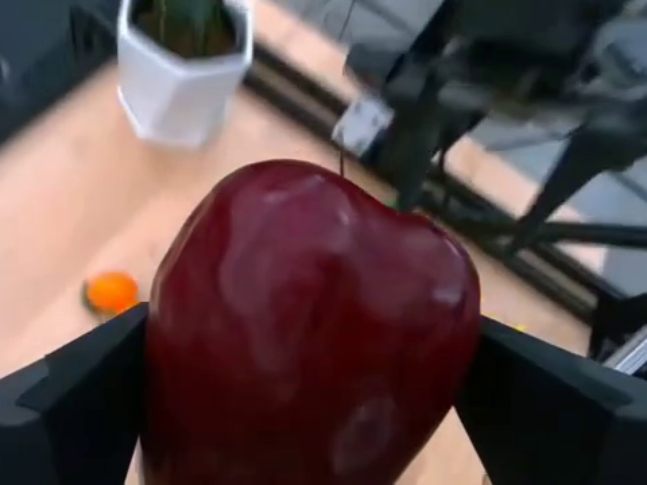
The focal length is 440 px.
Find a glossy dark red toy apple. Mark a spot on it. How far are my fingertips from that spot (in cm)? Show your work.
Where the fingertips would meet: pixel (300, 322), depth: about 11.0 cm
Glossy dark red toy apple: pixel (312, 337), depth: about 7.1 cm
Ahead = object depth - fingertip depth = 7.1 - 11.0 = -3.9 cm
Right of the fingertips: about -0.2 cm
Down from the fingertips: about -0.4 cm
Distance = sqrt(ahead^2 + right^2 + down^2) = sqrt((-3.9)^2 + (-0.2)^2 + (-0.4)^2) = 3.9 cm
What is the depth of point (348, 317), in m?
0.07
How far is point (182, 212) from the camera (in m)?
0.50
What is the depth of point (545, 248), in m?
0.58
